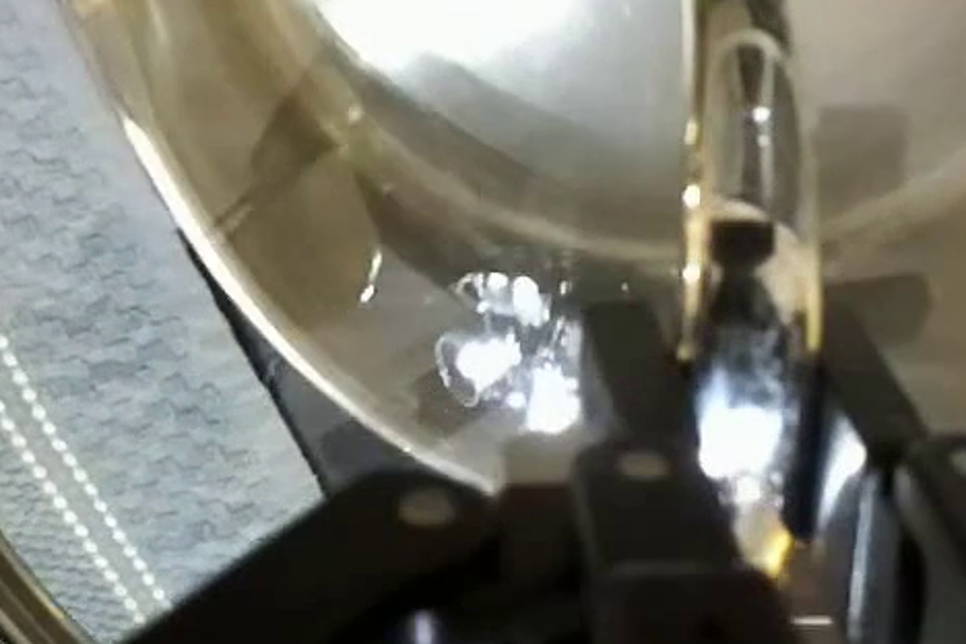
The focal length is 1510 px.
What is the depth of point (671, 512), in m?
0.12
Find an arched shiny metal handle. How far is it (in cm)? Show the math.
Pixel: (746, 277)
Edges: (686, 169), (812, 165)
Span in pixels = √((812 − 686)² + (169 − 165)²) = 126 px
True span ≈ 1.4 cm
Distance from the camera = focal length × true span / span in pixels = 1510 × 1.4 / 126 = 16.8 cm
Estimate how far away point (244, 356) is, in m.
0.40
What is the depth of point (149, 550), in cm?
42.3
